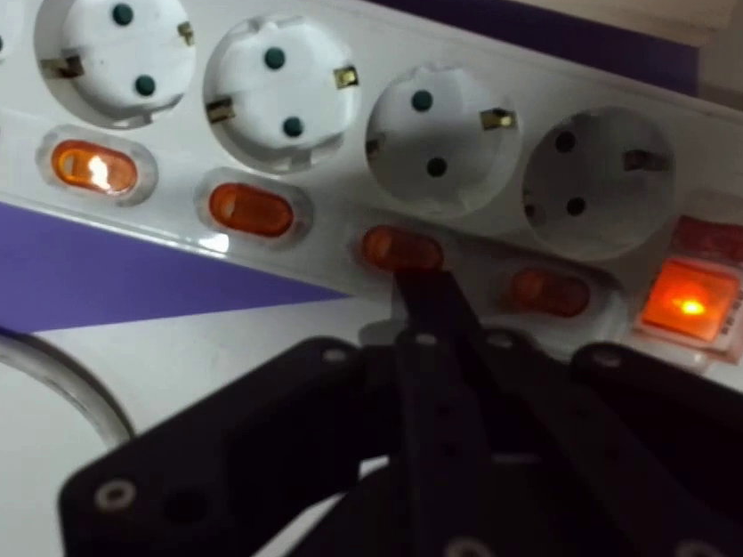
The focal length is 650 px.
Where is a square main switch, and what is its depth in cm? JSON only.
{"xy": [690, 300], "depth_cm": 17.8}
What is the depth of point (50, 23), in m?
0.163
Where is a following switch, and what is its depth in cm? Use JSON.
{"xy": [402, 248], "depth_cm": 17.2}
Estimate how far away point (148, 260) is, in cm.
21.0
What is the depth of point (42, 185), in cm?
17.1
